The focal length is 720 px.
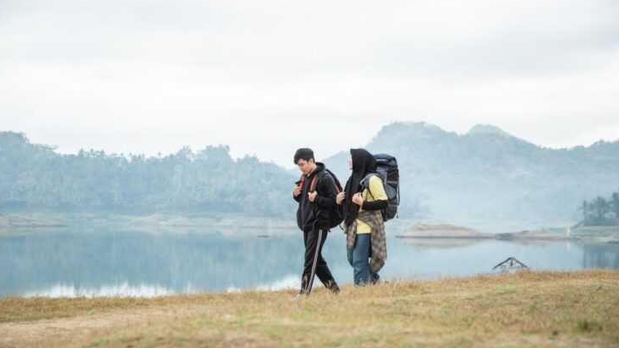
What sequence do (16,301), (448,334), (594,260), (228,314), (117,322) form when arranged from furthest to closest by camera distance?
(594,260)
(16,301)
(117,322)
(228,314)
(448,334)

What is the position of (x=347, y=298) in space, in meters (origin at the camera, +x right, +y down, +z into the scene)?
(0.47, 1.54, 8.93)

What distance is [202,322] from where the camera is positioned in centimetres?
709

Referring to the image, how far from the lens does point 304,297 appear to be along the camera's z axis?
9288 mm

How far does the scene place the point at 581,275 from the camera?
493 inches

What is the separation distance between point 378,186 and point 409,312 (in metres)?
2.11

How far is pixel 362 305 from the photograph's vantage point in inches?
321

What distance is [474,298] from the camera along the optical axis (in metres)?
8.71

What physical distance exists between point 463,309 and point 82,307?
596 centimetres

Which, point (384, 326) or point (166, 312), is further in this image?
point (166, 312)

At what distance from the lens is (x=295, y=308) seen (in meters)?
8.14

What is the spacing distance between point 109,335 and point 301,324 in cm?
196

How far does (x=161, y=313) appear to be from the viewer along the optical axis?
9860 millimetres

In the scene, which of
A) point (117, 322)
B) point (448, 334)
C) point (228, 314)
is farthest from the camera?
point (117, 322)

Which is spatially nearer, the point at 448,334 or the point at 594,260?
the point at 448,334

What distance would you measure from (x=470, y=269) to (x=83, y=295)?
47.9 meters

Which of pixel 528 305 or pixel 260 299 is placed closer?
pixel 528 305

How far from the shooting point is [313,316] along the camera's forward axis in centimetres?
750

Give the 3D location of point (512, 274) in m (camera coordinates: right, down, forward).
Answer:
(3.53, 1.75, 12.57)

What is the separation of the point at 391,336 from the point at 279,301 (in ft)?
10.5

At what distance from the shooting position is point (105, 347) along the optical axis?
6632mm

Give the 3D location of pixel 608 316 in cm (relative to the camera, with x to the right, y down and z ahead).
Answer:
(304, 145, 734)

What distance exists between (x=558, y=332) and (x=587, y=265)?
179 ft
